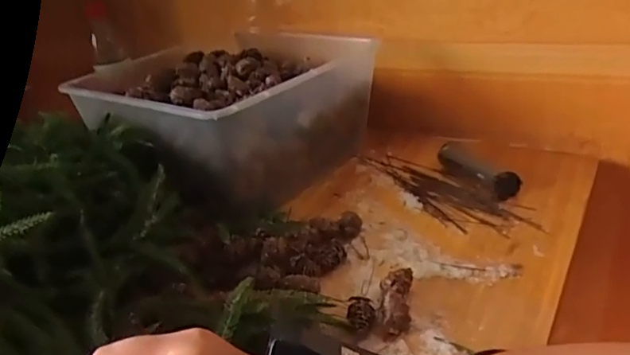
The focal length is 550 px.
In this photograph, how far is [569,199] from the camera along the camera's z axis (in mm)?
570

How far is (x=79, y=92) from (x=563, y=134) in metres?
0.596

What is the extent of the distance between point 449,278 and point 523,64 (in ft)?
1.077

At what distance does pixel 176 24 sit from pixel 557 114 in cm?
62.8

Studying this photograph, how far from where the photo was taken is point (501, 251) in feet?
1.687

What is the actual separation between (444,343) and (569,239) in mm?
181

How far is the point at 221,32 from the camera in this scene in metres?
0.912

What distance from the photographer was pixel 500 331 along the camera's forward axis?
425mm

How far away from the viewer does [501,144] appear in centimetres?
72.4

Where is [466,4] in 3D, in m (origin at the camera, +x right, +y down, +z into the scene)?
(0.190, -0.217, 0.686)

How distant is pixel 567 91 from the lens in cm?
66.3

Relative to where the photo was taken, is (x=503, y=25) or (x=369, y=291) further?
(x=503, y=25)

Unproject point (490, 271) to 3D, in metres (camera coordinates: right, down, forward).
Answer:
(0.157, 0.084, 0.489)

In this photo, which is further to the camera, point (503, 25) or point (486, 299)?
point (503, 25)

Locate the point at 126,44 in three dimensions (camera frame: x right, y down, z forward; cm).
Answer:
(-32.7, -23.0, 94.9)

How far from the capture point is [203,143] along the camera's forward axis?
1.868 feet

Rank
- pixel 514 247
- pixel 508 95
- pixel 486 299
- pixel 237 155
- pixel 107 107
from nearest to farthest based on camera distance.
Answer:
pixel 486 299 → pixel 514 247 → pixel 237 155 → pixel 107 107 → pixel 508 95

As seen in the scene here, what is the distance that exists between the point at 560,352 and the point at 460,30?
47.7 cm

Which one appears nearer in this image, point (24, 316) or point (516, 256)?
point (24, 316)

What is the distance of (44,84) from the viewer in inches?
39.47

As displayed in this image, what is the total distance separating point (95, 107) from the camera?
652mm

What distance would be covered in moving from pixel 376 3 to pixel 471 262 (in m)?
0.417

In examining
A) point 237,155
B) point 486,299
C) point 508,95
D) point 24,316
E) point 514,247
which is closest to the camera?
point 24,316
